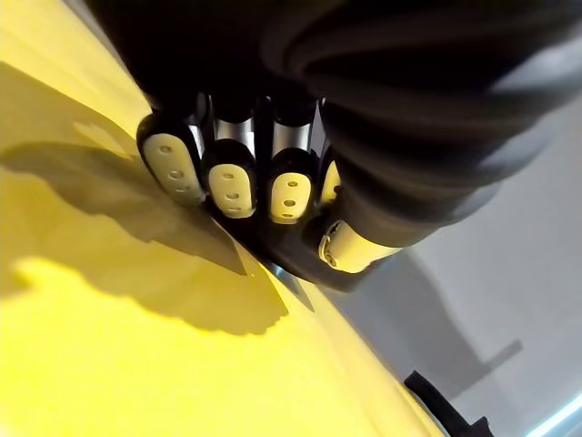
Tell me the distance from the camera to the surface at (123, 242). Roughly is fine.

9cm.

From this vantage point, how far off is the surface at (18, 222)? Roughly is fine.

7cm.

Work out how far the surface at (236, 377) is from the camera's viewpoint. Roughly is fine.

9cm.

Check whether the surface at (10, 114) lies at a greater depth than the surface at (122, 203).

No.

